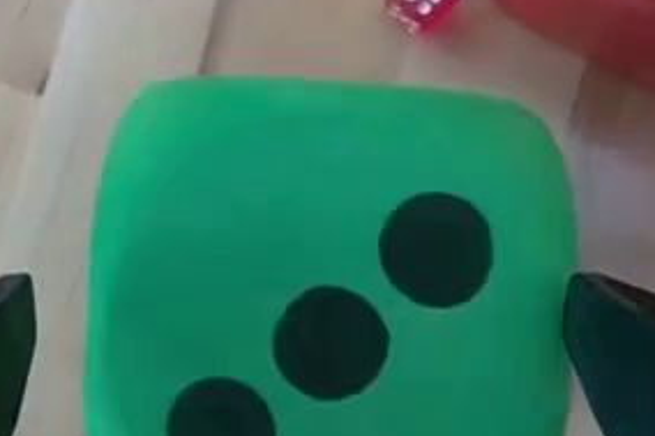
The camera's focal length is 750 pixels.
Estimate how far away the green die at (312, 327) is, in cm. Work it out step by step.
Actual size ≈ 7.1 cm
Endpoints: (88, 316), (558, 340)
Apparent size = √((558 - 88)² + (340 - 316)²) = 471 px
Depth = focal length × actual size / apparent size = 750 × 7.1 / 471 = 11.3 cm
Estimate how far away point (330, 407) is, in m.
0.11
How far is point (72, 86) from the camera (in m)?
0.20
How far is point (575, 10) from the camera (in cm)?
15.0
